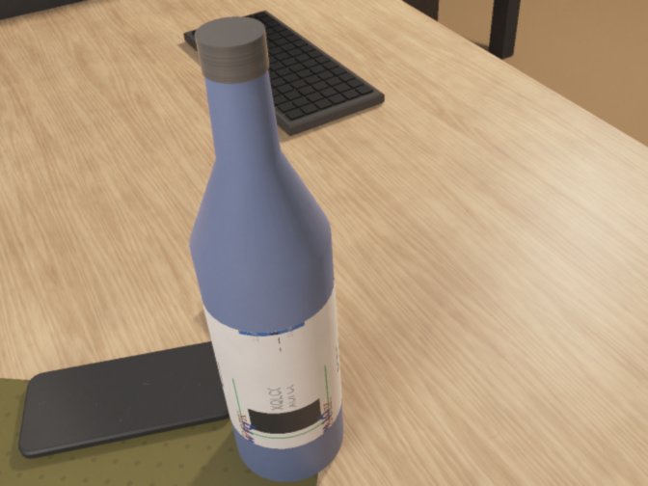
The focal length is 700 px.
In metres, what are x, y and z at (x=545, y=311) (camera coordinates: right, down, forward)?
(0.183, 0.057, 0.574)

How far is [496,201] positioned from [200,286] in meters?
0.39

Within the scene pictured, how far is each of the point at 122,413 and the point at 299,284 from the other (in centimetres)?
22.6

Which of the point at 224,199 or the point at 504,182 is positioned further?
the point at 504,182

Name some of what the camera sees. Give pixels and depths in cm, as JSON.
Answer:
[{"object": "bottle", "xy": [264, 269], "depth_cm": 34.9}, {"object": "phone", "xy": [121, 400], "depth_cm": 52.2}]

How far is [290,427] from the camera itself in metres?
0.43

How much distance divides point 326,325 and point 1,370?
12.07 inches

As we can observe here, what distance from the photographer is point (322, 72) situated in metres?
0.87

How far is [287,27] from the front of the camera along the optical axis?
38.56 inches

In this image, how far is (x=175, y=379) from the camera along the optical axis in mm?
534

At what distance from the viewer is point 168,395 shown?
0.52m

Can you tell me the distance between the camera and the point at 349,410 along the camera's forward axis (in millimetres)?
514

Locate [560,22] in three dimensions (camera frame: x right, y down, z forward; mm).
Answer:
(818, -762, 2396)

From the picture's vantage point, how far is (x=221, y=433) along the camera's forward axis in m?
0.51

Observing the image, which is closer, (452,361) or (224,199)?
(224,199)

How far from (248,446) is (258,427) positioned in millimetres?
32

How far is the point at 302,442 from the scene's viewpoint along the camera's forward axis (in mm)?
446
